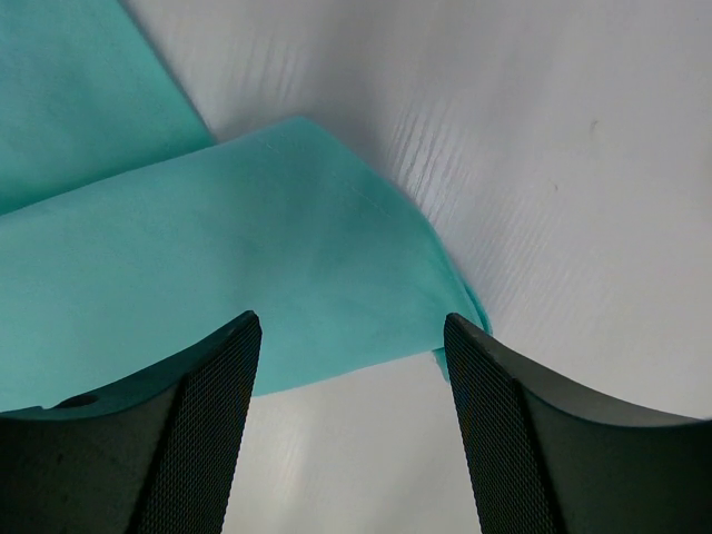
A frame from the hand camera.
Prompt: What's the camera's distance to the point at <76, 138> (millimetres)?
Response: 162

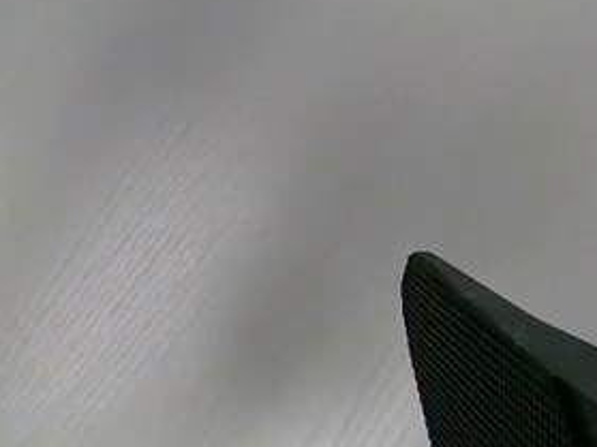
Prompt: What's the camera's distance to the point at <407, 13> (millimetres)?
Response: 333

